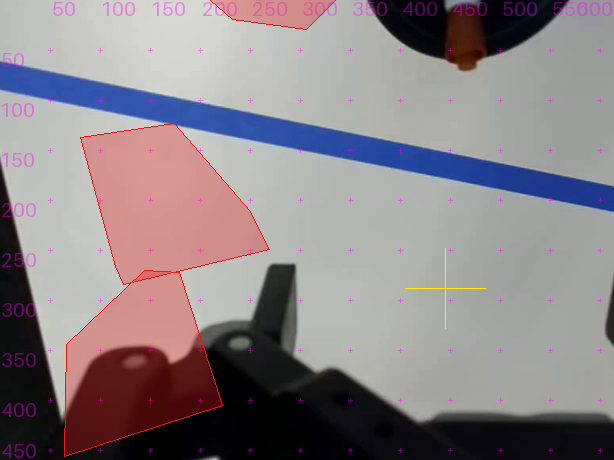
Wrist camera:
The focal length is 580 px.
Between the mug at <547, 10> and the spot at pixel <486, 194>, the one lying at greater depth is the spot at pixel <486, 194>.
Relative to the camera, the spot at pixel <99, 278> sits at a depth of 0.57 m.
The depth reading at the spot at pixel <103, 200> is 0.50 m.
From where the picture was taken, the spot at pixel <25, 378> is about 2.26 m away.
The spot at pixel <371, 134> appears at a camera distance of 0.43 m.
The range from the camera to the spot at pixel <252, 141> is 0.44 m.
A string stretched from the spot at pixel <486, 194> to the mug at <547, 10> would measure 0.21 m.
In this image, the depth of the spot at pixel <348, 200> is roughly 0.47 m.
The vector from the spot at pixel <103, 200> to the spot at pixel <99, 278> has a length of 0.10 m.
